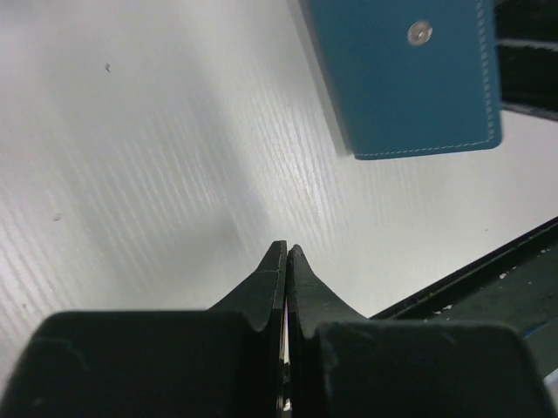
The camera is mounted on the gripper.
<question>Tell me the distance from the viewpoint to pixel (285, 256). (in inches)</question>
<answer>Estimated at 5 in.</answer>
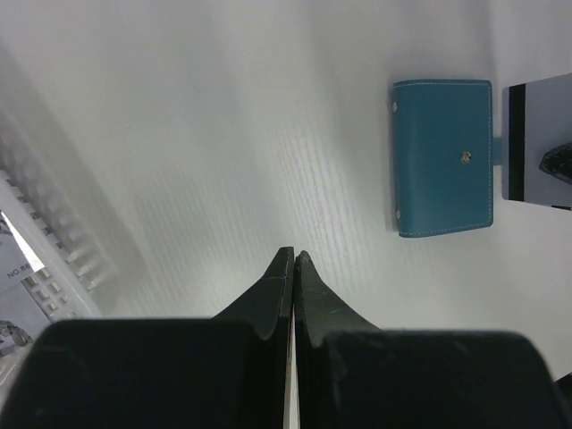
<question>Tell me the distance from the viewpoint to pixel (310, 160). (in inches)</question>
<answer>Estimated at 9 in.</answer>
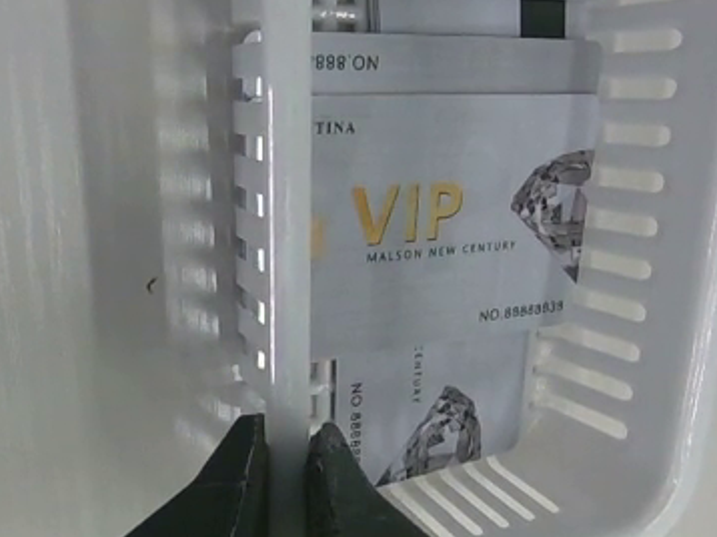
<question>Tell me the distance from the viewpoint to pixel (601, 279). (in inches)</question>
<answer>Estimated at 8 in.</answer>
